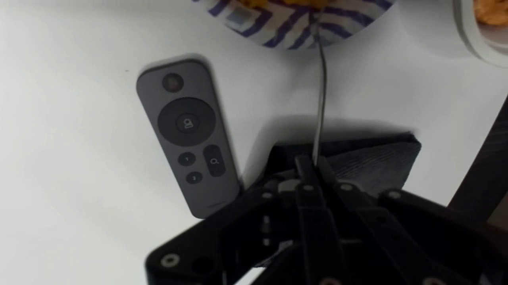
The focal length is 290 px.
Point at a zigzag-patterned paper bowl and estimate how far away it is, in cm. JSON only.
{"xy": [274, 25], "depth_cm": 15.6}
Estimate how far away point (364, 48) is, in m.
0.212
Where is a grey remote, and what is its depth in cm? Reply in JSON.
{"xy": [175, 86], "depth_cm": 18.5}
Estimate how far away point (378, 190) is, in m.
0.276
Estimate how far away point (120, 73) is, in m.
0.178
